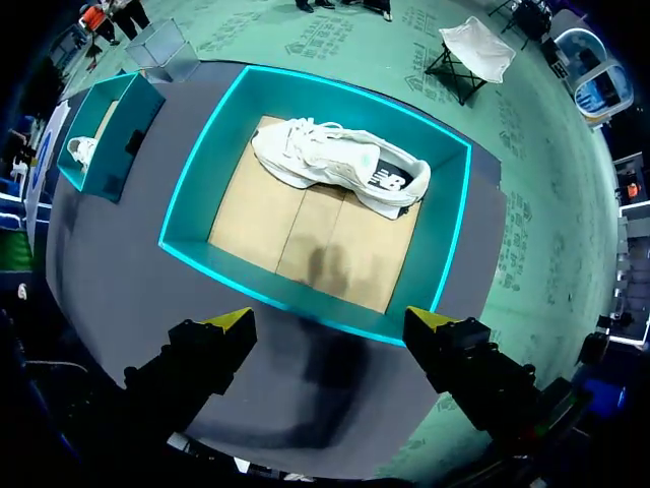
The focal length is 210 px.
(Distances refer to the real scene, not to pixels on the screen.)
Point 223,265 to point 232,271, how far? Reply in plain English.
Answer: It comes to 2.0cm.
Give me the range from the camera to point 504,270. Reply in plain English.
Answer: I'd say 123.8cm.
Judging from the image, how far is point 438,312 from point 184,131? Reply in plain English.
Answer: It comes to 68.1cm.
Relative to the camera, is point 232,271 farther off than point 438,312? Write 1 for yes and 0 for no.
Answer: 0
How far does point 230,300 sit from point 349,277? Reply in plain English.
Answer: roughly 22.6cm
